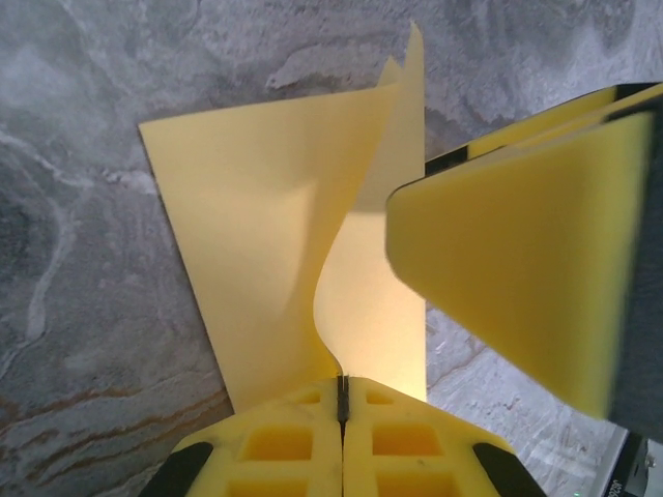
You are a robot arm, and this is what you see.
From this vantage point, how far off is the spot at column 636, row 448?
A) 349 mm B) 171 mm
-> A) 349 mm
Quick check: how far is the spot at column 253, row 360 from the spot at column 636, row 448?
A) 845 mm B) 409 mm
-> B) 409 mm
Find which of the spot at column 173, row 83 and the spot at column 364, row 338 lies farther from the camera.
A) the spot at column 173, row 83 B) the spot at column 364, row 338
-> B) the spot at column 364, row 338
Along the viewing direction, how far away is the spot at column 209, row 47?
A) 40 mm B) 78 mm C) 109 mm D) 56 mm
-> B) 78 mm
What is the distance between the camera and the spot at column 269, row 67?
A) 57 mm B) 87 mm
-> B) 87 mm
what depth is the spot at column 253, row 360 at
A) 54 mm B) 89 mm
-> B) 89 mm
